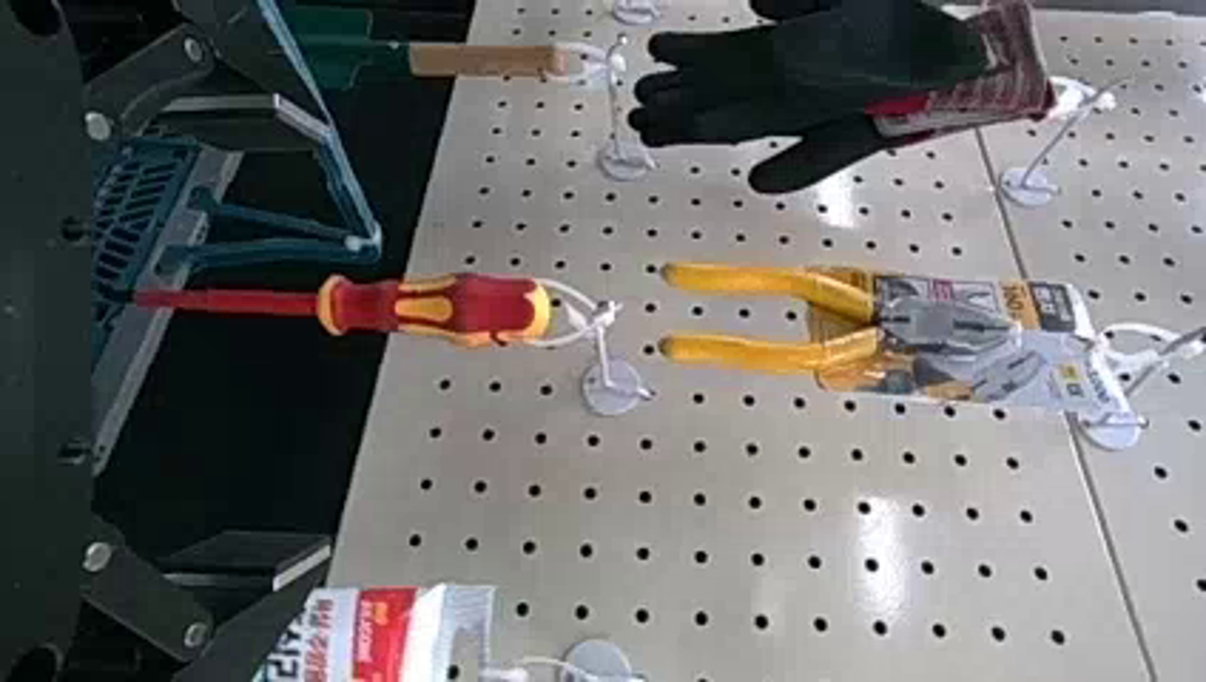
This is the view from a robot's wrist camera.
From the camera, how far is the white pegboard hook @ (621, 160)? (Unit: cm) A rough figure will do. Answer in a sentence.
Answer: The white pegboard hook @ (621, 160) sits 44cm from the camera.
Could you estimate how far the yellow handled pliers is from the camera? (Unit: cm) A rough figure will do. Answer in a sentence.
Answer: The yellow handled pliers has a depth from the camera of 28cm.
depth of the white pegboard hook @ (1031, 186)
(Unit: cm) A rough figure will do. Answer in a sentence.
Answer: The white pegboard hook @ (1031, 186) is at a depth of 44cm.
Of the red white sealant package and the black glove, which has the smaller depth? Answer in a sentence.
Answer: Of the red white sealant package and the black glove, the camera is closer to the red white sealant package.
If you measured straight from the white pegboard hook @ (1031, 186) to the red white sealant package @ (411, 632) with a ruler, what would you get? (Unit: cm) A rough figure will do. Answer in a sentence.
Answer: The real-world distance between the white pegboard hook @ (1031, 186) and the red white sealant package @ (411, 632) is approximately 48cm.
